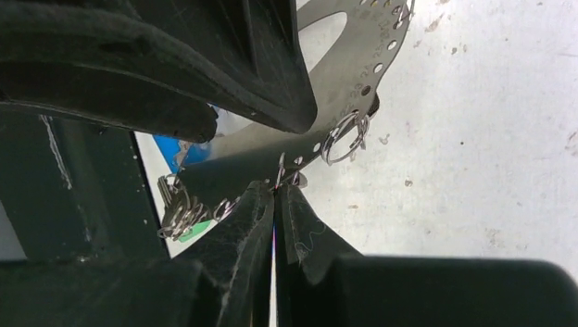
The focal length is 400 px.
What distance separates point (152, 97) from the camera?
[A] 28.8 centimetres [B] 13.9 centimetres
B
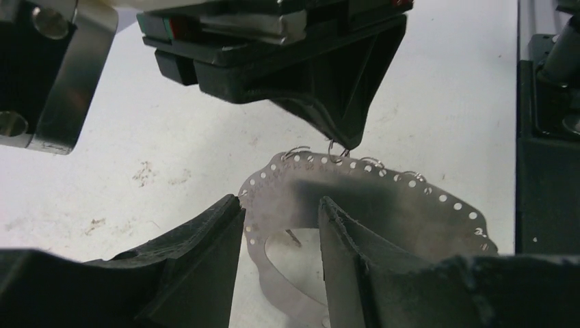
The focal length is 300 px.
What distance separates point (551, 36) from the camera?
[A] 7.0 centimetres [B] 21.8 centimetres [C] 12.4 centimetres [D] 38.4 centimetres
D
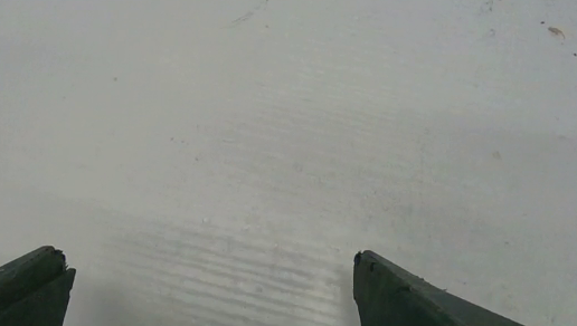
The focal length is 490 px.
What distance separates point (197, 242) from the camera?
[A] 17.7 centimetres [B] 10.1 centimetres
A
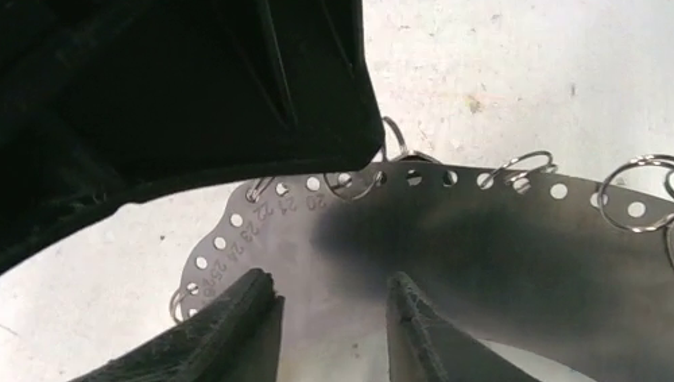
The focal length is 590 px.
What distance separates point (657, 180) from the camera?
[A] 12.1 centimetres [B] 22.4 centimetres [C] 41.2 centimetres [D] 75.8 centimetres
B
